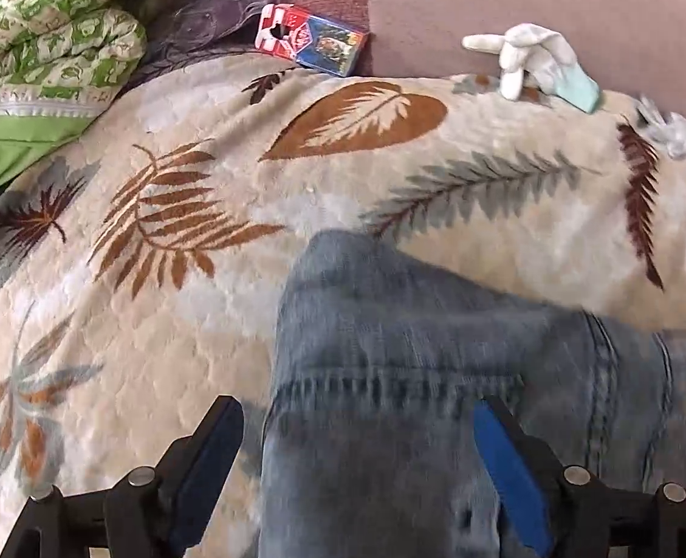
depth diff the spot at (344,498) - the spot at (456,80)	-9.6 inches
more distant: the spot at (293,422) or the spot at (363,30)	the spot at (363,30)
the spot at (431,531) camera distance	4.4 inches
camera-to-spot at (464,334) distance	5.5 inches
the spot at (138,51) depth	11.9 inches
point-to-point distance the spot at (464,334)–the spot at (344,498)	3.0 inches
